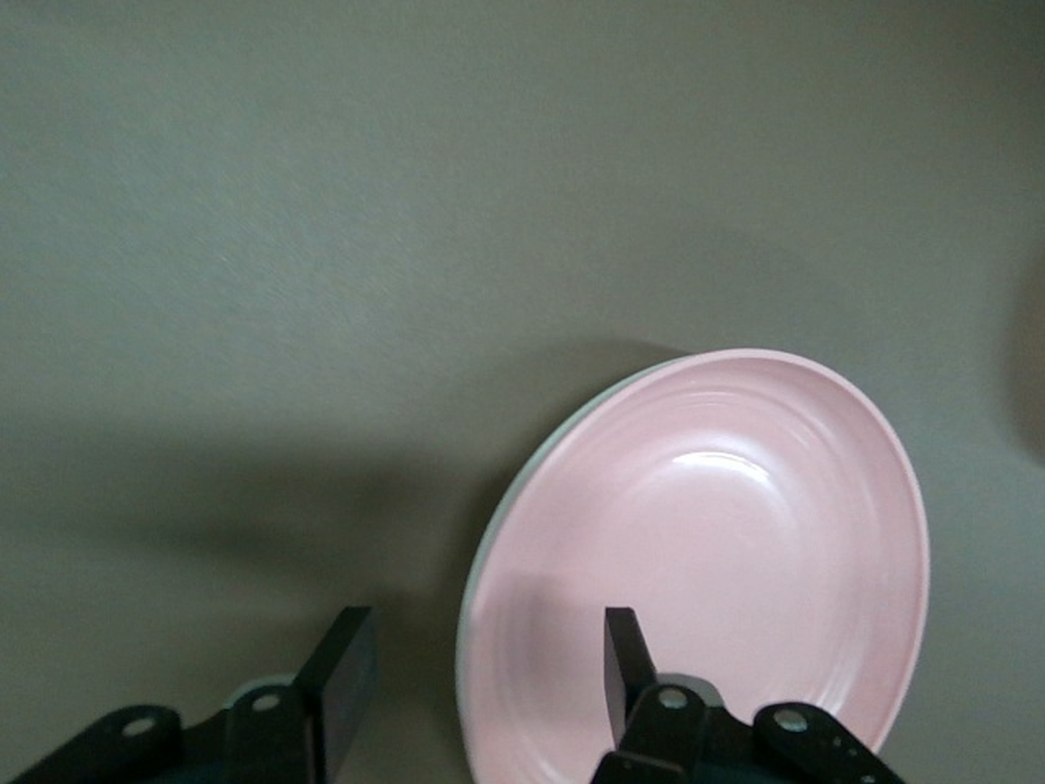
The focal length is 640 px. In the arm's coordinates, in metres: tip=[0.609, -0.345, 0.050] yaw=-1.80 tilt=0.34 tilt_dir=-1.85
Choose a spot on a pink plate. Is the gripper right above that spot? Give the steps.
Pink plate: at (730, 497)
Where the gripper would land: (444, 566)
Error right in the picture ≈ 0.110 m
Error up in the picture ≈ 0.014 m
Picture right, in the arm's axes = (cos(yaw), sin(yaw)) = (cos(-1.80), sin(-1.80)) = (-0.227, -0.974)
Picture up, in the arm's axes = (-sin(yaw), cos(yaw)) = (0.974, -0.227)
Move = error right × picture right + error up × picture up = 0.110 × (-0.227, -0.974) + 0.014 × (0.974, -0.227) = (-0.011, -0.110) m
Goal = tip + move = (0.609, -0.345) + (-0.011, -0.110) = (0.598, -0.455) m
Length of the move = √((-0.011)² + (-0.110)²) = 0.111 m
Lined up (within 0.02 m)? 0.111 ≥ 0.02, so no
